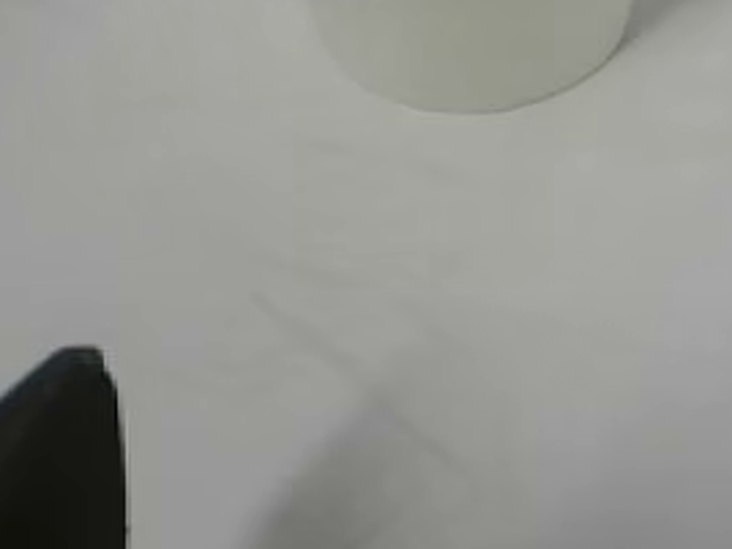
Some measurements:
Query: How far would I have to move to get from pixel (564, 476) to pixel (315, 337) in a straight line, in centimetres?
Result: 3.8cm
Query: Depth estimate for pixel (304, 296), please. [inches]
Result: 7.2in
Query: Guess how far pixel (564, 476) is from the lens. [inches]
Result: 6.5in
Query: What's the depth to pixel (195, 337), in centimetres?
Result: 18.2cm
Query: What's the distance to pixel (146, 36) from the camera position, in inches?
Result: 8.5in
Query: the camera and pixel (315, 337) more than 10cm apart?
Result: yes
